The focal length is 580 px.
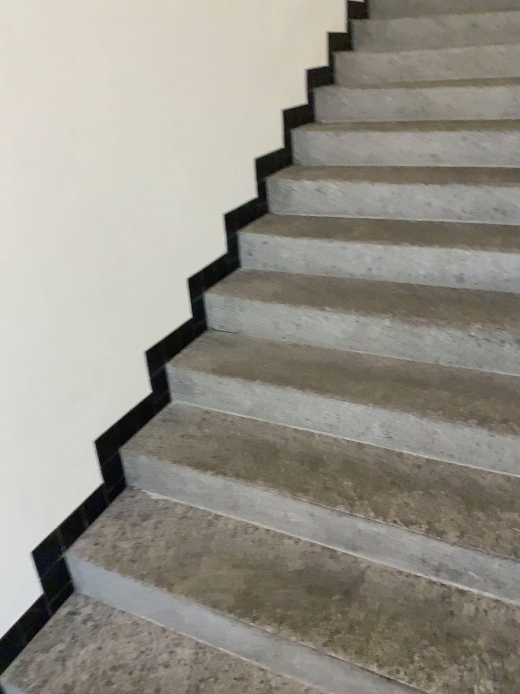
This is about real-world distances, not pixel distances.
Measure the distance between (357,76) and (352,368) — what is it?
181cm

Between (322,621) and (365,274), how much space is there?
48.7 inches

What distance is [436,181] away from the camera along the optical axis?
236 cm

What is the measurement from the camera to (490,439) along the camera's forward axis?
159cm

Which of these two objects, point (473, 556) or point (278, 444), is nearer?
point (473, 556)

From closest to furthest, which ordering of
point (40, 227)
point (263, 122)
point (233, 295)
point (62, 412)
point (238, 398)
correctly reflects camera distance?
point (40, 227) < point (62, 412) < point (238, 398) < point (233, 295) < point (263, 122)

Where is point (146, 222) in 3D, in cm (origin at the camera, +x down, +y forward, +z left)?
(-37, 181, 35)

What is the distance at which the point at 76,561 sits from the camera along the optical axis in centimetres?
166

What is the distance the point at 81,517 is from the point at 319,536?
2.31 ft

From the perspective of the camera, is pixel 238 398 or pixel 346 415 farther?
pixel 238 398

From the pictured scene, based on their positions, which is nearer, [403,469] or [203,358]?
[403,469]

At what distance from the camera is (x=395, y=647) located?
1.32 meters

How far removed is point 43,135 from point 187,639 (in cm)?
134

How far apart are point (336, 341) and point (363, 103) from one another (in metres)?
1.44

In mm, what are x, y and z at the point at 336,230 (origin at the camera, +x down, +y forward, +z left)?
(-435, 2301, -308)

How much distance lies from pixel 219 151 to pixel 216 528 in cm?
134

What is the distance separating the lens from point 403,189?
2.34 metres

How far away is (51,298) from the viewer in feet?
4.85

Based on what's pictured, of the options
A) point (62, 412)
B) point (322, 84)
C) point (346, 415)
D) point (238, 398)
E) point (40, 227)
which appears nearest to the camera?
point (40, 227)

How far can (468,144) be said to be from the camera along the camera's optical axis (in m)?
2.46

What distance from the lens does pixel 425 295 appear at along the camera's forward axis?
78.8 inches

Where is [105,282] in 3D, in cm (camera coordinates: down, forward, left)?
(-17, 166, 44)

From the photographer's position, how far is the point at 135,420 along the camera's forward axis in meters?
1.88
